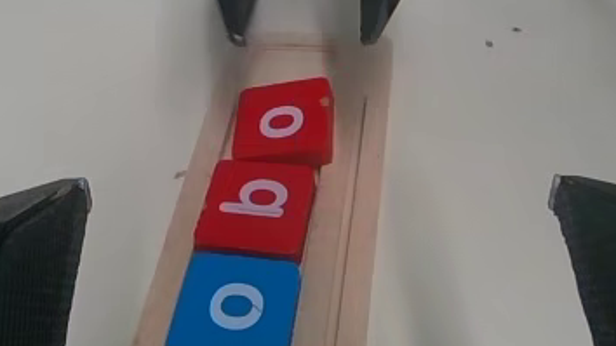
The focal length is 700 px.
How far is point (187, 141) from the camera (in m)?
0.232
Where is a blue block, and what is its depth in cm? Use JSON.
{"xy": [237, 301], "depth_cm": 17.7}
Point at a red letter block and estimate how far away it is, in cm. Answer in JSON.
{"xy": [284, 119], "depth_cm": 21.7}
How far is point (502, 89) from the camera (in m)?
0.231
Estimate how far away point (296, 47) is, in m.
0.254
